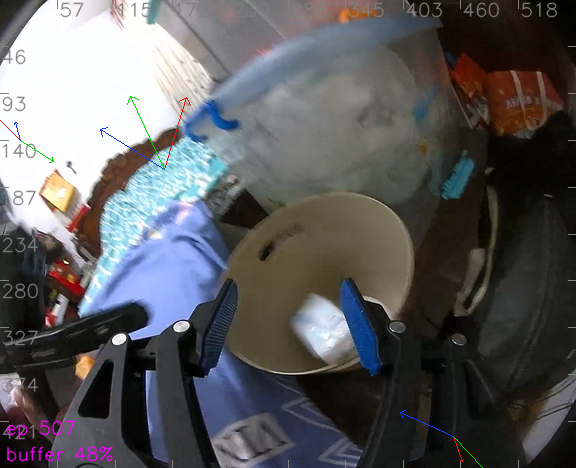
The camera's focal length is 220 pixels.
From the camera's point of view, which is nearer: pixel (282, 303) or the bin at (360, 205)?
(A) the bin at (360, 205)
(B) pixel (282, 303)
A
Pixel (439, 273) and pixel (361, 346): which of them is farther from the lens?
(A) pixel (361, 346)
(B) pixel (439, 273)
B
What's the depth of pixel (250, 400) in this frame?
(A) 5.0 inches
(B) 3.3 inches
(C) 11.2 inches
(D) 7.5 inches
A
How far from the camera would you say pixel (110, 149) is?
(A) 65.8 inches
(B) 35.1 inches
A
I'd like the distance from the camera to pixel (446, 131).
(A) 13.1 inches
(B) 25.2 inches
A
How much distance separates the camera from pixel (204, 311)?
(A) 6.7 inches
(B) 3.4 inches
B
